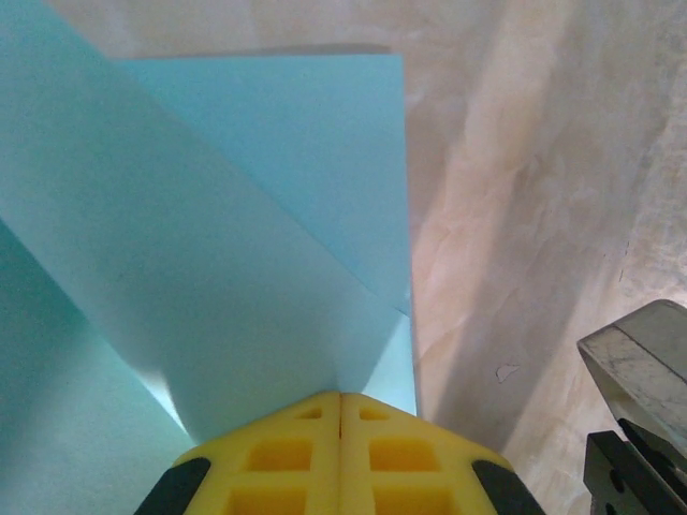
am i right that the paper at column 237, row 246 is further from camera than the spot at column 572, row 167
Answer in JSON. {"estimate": false}
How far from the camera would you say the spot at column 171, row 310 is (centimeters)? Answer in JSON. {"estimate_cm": 6.7}
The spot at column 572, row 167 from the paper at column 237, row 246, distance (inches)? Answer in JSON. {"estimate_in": 5.3}
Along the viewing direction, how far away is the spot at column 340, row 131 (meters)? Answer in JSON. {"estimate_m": 0.081}
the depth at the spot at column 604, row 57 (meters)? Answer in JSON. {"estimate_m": 0.152}
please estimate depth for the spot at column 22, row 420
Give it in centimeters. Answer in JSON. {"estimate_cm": 5.6}
